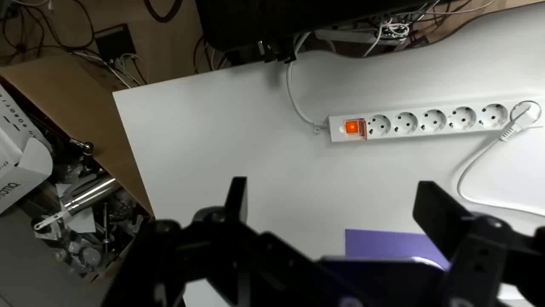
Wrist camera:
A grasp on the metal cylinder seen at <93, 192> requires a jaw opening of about 91 millimeters.
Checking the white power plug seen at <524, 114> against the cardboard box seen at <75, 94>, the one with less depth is the white power plug.
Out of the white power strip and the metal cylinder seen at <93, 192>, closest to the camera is the white power strip.
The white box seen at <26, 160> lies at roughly 1123 millimeters from the camera.
